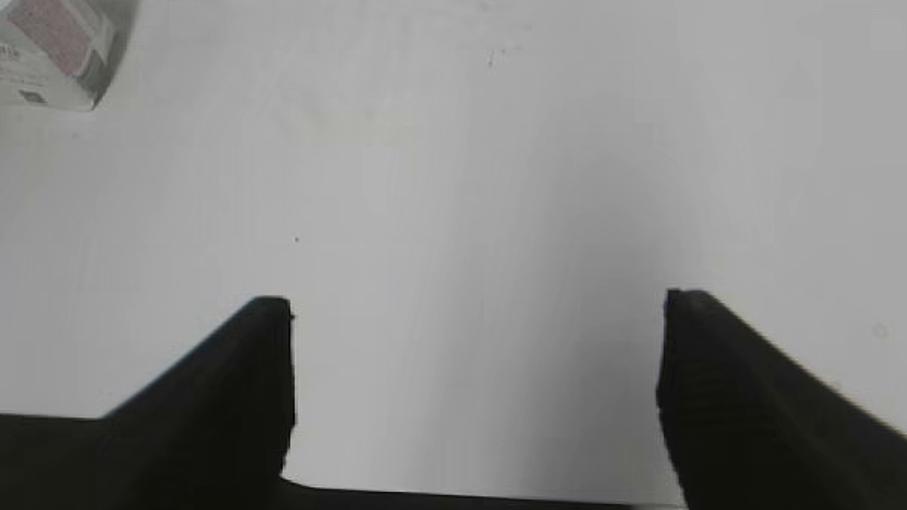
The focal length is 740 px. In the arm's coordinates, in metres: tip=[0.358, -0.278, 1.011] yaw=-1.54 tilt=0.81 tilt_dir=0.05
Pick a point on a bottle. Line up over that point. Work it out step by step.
Bottle: pixel (49, 21)
Where the gripper would land: (485, 442)
Gap right in the image ≈ -0.203 m
Gap up in the image ≈ 0.189 m
Image right, in the arm's axes = (cos(yaw), sin(yaw)) = (cos(-1.54), sin(-1.54)) = (0.031, -1.000)
Image up, in the arm's axes = (-sin(yaw), cos(yaw)) = (1.000, 0.031)
Move = gap right × image right + gap up × image up = -0.203 × (0.031, -1.000) + 0.189 × (1.000, 0.031) = (0.183, 0.209) m
Target = tip + move = (0.358, -0.278) + (0.183, 0.209) = (0.541, -0.069) m
Length of the move = √(0.183² + 0.209²) = 0.278 m
Already lined up (within 0.02 m)? 0.278 ≥ 0.02, so no
